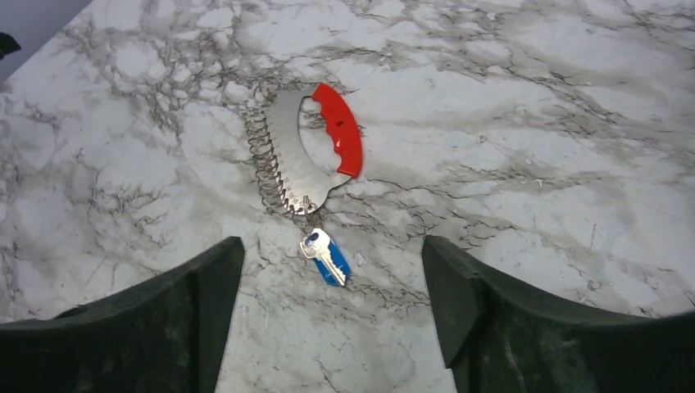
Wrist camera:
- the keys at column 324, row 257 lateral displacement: Left 1.2 cm
